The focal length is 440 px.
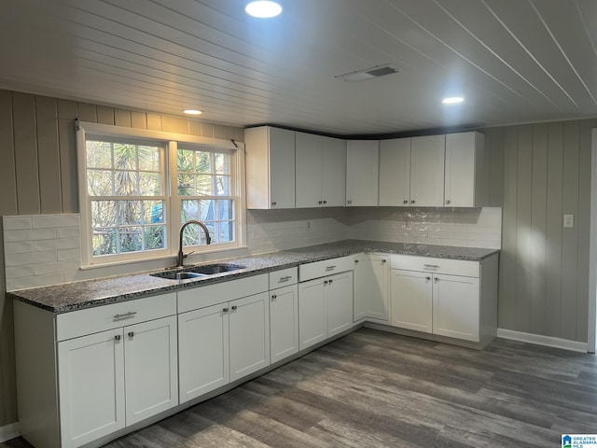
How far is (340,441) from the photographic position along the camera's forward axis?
267cm

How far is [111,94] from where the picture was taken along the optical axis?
9.44ft

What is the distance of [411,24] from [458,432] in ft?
7.81

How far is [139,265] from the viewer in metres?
3.39

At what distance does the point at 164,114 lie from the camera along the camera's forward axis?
11.7ft

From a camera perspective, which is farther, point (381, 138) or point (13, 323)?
point (381, 138)

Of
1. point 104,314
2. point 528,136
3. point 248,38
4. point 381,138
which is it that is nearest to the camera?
point 248,38

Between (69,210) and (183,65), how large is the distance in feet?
4.65

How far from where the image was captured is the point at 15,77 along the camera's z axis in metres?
2.46

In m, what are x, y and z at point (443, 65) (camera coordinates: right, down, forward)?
(0.76, -0.83, 2.32)

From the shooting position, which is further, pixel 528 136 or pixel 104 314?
pixel 528 136

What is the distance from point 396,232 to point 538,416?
2.63 meters

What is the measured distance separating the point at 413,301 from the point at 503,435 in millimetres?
1845

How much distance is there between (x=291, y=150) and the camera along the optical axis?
4352 mm

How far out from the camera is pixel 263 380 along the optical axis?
11.7 ft

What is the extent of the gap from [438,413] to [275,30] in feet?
8.57

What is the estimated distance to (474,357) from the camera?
4.00m

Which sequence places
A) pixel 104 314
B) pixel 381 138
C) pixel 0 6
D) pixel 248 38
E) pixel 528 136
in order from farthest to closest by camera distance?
pixel 381 138 → pixel 528 136 → pixel 104 314 → pixel 248 38 → pixel 0 6

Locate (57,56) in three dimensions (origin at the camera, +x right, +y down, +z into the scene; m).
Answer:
(-1.14, -0.79, 2.09)

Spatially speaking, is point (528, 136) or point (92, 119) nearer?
point (92, 119)

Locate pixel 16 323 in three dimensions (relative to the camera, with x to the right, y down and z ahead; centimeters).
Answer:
(-173, 61, 271)

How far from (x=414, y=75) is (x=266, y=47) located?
94 cm

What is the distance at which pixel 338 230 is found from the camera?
551 cm
